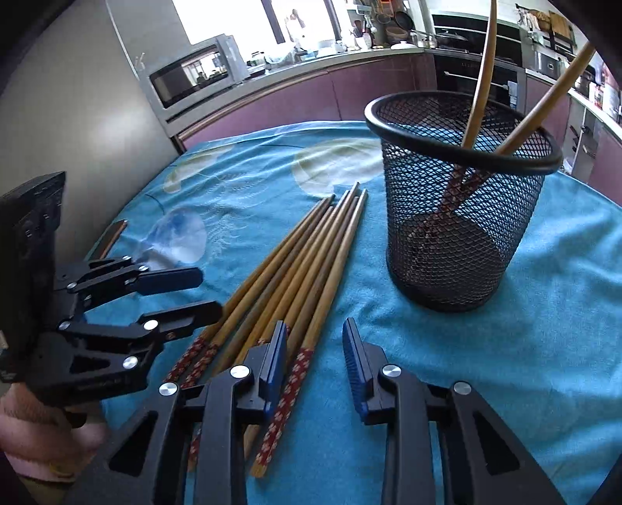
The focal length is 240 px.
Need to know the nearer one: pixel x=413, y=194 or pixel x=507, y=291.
Pixel x=413, y=194 is the nearer one.
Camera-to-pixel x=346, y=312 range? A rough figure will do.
It's 14 centimetres away.
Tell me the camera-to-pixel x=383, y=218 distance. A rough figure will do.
Pixel x=383, y=218 sits about 18 centimetres away.
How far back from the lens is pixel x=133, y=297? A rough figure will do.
Roughly 20 centimetres.
